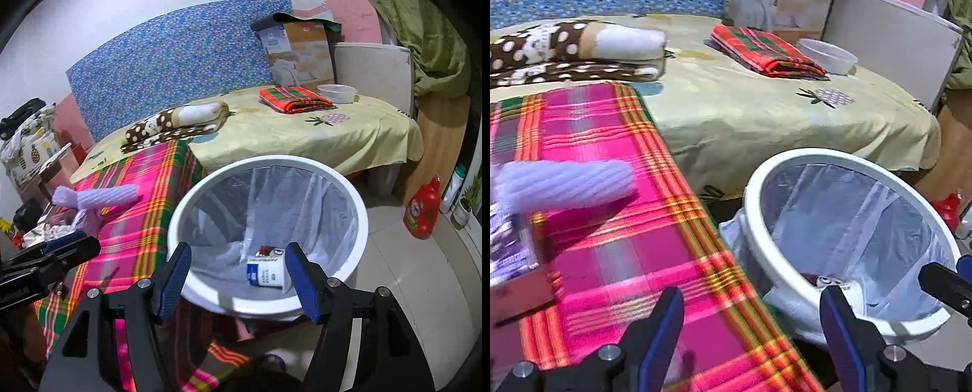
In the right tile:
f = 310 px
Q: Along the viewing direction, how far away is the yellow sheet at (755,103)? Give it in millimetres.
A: 632 millimetres
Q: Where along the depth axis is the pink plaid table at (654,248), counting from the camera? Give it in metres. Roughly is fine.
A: 0.22 metres
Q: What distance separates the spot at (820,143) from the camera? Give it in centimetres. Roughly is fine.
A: 67 centimetres
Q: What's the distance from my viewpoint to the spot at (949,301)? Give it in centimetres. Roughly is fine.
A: 13 centimetres
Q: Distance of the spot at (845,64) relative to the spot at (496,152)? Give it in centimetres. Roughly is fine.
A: 109 centimetres
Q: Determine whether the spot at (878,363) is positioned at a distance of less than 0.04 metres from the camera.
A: No
